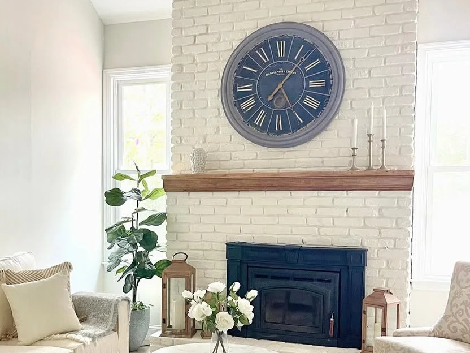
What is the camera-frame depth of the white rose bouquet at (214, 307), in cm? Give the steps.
Edges: (181, 294), (257, 294)
True size across the view: about 38.2 cm
Size in the image = 257 - 181 = 76 px
Focal length: about 610 px
Depth = focal length * true size / size in the image = 610 * 38.2 / 76 = 306.6 cm
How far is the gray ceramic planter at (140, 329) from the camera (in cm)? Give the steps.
Edges: (140, 308), (137, 351)
True size across the view: about 34.7 cm
Size in the image = sqrt((140 - 137)^2 + (351 - 308)^2) = 43 px
Depth = focal length * true size / size in the image = 610 * 34.7 / 43 = 492.3 cm
